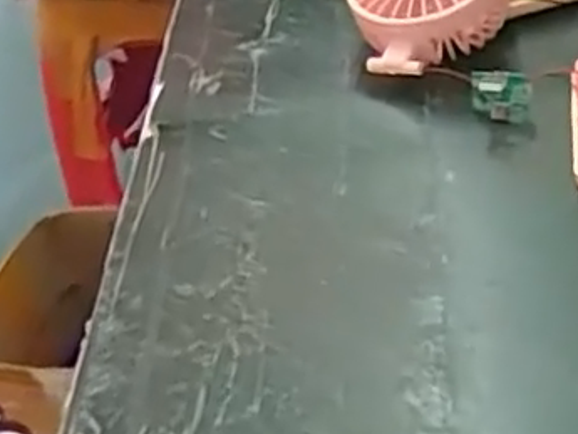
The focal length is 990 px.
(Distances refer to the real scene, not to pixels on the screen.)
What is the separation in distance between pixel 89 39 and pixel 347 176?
0.728 metres

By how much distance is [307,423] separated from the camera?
383 millimetres

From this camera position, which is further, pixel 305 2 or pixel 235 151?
pixel 305 2

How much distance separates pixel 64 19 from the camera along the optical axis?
1.130 meters

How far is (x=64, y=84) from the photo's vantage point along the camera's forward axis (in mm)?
1217

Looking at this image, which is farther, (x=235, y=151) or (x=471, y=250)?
(x=235, y=151)

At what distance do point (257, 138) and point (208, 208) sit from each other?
0.055m

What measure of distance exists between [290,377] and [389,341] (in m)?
0.041

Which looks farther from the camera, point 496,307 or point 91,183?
point 91,183

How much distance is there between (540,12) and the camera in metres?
0.553

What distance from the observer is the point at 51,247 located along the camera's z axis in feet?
3.594

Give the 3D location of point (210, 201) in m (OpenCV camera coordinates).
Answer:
(-0.037, -0.008, 0.486)

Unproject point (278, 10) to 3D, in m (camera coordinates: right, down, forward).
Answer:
(-0.006, -0.122, 0.589)

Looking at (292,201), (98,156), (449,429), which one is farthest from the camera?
(98,156)

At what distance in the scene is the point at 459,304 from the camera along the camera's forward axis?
0.409 m

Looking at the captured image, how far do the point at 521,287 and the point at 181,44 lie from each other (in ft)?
0.889

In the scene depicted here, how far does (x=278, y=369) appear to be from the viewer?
40.2 centimetres

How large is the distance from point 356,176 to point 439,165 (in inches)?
1.61

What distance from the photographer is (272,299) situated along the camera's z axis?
43.2 centimetres

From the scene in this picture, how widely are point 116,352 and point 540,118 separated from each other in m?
0.223

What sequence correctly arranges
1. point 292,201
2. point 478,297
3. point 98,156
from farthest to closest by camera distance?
point 98,156
point 292,201
point 478,297

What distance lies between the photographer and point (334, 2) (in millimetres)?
589

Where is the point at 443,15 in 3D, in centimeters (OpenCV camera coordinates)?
(7.8, -10.2, 49.6)
